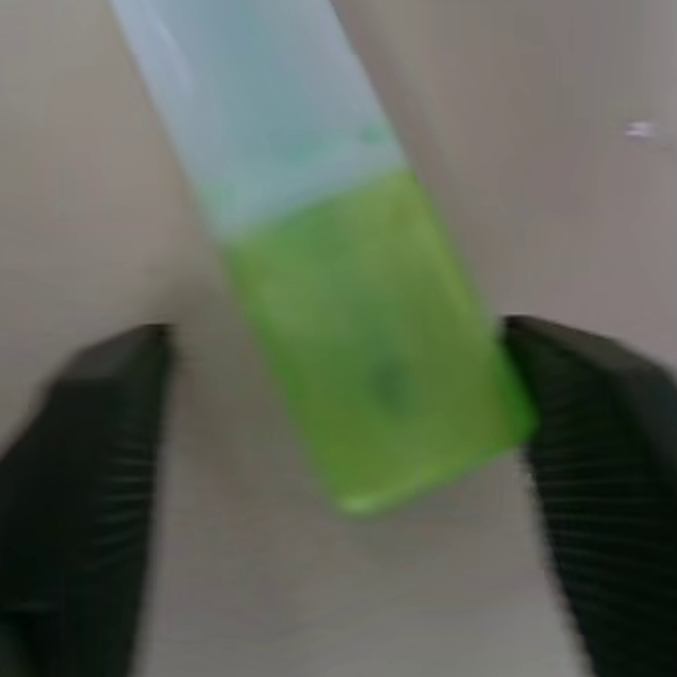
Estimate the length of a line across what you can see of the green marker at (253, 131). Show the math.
Physical size ~ 2.6 cm
Opposite edges: (183, 167), (365, 76)
Apparent size = sqrt((365 - 183)**2 + (167 - 76)**2) = 203 px
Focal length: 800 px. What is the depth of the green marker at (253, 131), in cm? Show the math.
Distance from the camera = focal length * physical size / apparent size = 800 * 2.6 / 203 = 10.2 cm
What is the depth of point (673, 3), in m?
0.120
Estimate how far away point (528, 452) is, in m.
0.094
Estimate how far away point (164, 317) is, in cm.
10.7
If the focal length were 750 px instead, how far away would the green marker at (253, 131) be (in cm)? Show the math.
Distance from the camera = focal length * physical size / apparent size = 750 * 2.6 / 203 = 9.6 cm
